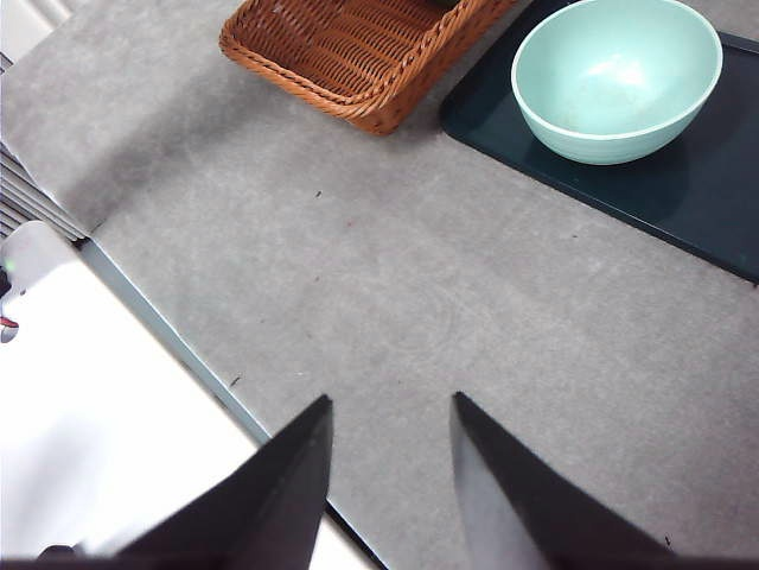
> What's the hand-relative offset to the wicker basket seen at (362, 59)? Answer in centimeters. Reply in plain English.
2.3 cm to the left, 8.5 cm up and 40.6 cm forward, gripper frame.
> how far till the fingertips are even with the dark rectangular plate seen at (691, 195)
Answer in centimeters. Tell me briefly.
About 22.9 cm, forward only.
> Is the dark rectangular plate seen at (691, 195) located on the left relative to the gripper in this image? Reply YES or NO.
NO
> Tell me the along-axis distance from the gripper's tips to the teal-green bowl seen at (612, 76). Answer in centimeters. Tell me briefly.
Around 30.3 cm forward.
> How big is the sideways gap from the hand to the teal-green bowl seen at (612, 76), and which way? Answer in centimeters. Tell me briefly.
Roughly 15.8 cm to the right.
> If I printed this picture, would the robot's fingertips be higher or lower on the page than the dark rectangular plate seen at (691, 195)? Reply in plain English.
In the picture, the robot's fingertips appear lower than the dark rectangular plate seen at (691, 195).
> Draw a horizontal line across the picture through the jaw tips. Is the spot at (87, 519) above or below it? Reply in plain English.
The spot at (87, 519) appears below the jaw tips in the picture.
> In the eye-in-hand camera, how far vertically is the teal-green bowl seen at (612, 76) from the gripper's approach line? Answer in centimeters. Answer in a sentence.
You need 7.1 cm up.
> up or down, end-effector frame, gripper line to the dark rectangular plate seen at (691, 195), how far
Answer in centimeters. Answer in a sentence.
I'd say 0.2 cm up.
